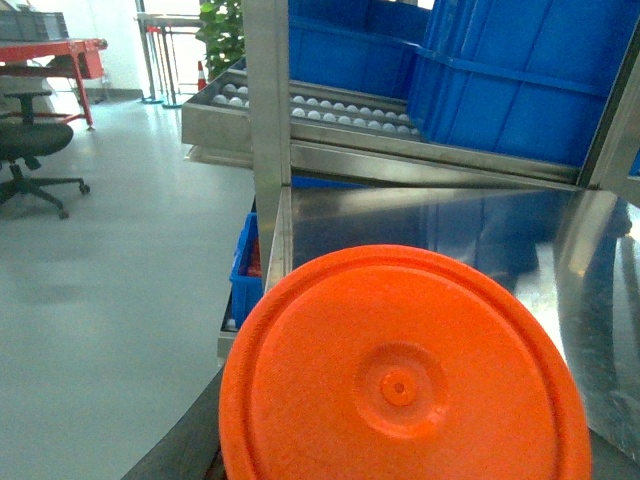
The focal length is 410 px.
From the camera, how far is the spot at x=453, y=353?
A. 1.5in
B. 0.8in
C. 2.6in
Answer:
C
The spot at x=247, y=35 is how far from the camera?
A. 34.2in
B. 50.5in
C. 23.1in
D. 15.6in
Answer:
C
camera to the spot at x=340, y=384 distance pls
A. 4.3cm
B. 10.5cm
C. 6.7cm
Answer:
C
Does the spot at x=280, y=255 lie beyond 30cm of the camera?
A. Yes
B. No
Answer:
A
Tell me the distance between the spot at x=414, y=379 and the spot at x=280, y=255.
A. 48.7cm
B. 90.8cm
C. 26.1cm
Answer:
A
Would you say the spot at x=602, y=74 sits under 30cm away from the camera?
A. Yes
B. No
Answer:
B
